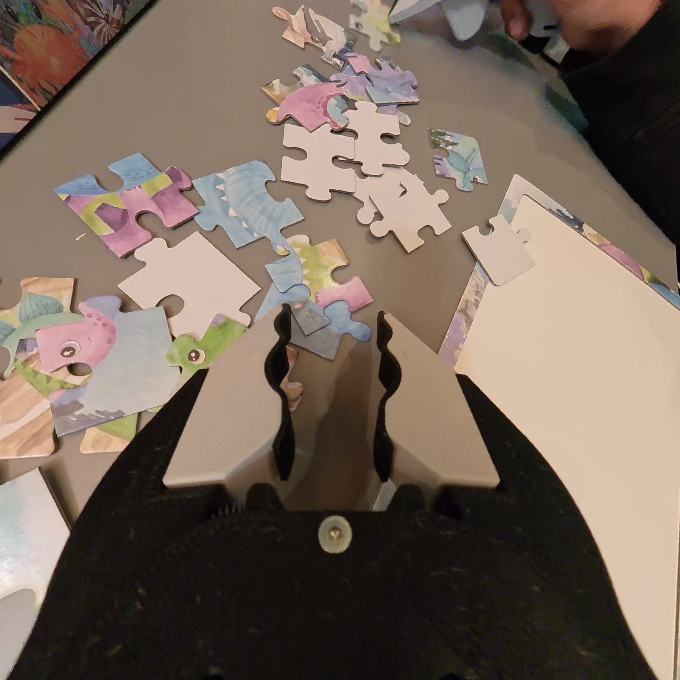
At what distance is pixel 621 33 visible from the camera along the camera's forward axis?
22.7 cm

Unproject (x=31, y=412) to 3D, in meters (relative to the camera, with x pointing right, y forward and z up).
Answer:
(-0.121, 0.112, -0.028)

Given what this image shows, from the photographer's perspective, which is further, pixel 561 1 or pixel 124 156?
pixel 561 1

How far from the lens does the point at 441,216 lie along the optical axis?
0.202 metres

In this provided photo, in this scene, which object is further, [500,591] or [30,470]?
[30,470]

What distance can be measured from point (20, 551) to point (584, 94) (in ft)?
1.569

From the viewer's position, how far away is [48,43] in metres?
0.140

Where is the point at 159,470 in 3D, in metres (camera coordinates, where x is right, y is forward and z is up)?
(-0.040, 0.064, -0.029)

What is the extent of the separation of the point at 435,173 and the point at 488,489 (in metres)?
0.222

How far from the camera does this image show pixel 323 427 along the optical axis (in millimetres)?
143

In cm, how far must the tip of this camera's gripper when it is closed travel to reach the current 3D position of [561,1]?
30.6

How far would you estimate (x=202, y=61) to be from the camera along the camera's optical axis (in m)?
0.182

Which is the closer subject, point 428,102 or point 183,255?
point 183,255

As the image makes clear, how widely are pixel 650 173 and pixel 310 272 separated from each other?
0.331 metres

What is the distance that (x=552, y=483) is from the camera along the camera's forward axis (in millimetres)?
62

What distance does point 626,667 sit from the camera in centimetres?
4.0

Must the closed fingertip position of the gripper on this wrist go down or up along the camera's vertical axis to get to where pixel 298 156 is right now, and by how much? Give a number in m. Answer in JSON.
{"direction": "up", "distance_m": 0.104}

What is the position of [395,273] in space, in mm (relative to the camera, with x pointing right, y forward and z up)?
(35, 180, 42)

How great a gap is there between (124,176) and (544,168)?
0.317m

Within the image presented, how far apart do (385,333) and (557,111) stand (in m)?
0.338

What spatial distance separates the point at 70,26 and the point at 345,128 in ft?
0.497

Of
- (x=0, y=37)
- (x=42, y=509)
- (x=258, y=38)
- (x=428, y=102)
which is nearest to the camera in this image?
(x=42, y=509)

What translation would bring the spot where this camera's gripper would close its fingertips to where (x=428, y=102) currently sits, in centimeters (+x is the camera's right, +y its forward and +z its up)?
(7.2, 8.0, 17.9)

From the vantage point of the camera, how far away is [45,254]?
130 mm

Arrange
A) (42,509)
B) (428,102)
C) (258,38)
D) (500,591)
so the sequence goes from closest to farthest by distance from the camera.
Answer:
(500,591) < (42,509) < (258,38) < (428,102)

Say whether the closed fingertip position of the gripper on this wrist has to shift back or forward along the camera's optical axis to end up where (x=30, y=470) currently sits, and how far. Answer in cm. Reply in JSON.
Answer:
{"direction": "back", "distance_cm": 4.3}

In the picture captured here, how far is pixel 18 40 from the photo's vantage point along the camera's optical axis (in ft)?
0.427
